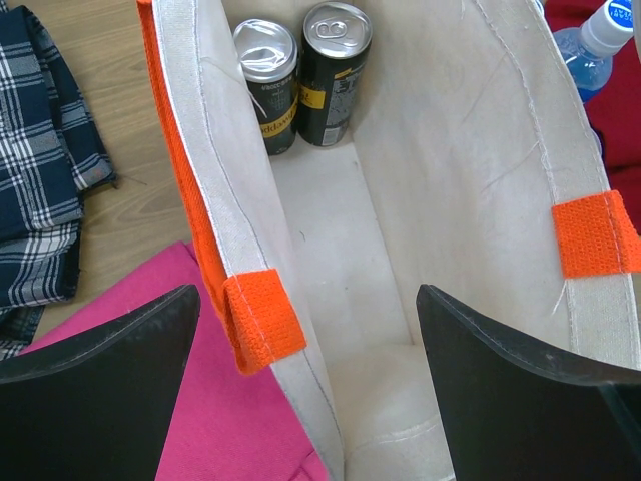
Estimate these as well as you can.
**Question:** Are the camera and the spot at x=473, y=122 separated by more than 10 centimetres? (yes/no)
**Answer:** Yes.

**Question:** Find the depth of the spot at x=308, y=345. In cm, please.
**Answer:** 18 centimetres.

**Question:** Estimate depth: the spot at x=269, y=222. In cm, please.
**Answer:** 23 centimetres.

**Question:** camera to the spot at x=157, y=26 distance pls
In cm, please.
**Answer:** 18 centimetres.

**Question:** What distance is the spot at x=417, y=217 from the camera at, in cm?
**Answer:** 35 centimetres.

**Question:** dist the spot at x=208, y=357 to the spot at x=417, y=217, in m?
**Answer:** 0.23 metres.

